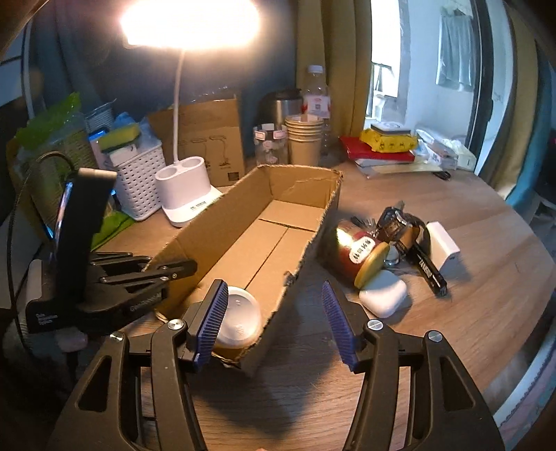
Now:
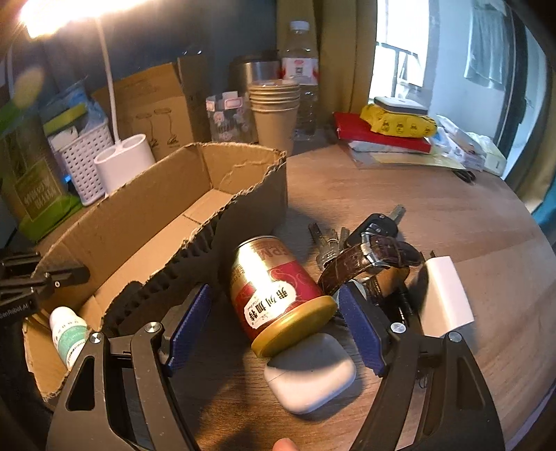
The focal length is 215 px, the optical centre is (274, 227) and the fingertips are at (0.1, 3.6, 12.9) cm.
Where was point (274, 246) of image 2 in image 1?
[349, 225]
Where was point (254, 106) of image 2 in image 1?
[291, 136]
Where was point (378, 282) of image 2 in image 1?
[402, 242]
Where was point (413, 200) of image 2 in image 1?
[409, 196]
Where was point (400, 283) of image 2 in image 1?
[414, 241]
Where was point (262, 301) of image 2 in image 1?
[360, 247]
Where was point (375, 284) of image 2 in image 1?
[401, 244]
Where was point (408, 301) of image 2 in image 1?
[421, 250]
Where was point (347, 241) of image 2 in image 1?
[379, 224]
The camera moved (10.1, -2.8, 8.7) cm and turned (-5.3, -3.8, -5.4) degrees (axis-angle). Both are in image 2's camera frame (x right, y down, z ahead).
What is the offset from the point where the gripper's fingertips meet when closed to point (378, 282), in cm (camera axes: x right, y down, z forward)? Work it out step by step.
In image 1: (402, 242)
Lens distortion: large, but it mostly cancels out here
Without the rotation = (402, 242) rotated by (5.3, 3.8, 5.4) degrees = (420, 235)
Disparity in y = 235 - 282 = -47 px
Pixels from centre = 235 - 227 = 8 px
Depth = (focal length * move down - pixels from centre * move ahead) / disparity = (215 * (-2.8) - 8 * 8.7) / (-47) = (-602 - 69.6) / (-47) = -671.6 / (-47) = 14.3 cm
Right of the camera: about 7.7 cm
Down from the camera: about 4.1 cm
Offset = (right, down, depth) - fingertips = (7.7, 4.1, 14.3) - (0.1, 3.6, 12.9) = (7.6, 0.5, 1.4) cm
Is that point where the fingertips would close? no
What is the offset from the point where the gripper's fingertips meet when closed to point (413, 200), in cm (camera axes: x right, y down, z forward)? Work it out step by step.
In image 1: (409, 196)
Lens distortion: too large to triangulate
Depth by eye: about 23.7 cm
Right of the camera: about 18.2 cm
Down from the camera: about -3.5 cm
Offset = (right, down, depth) - fingertips = (18.2, -3.5, 23.7) - (0.1, 3.6, 12.9) = (18.1, -7.1, 10.8) cm
Is that point where the fingertips would close? no
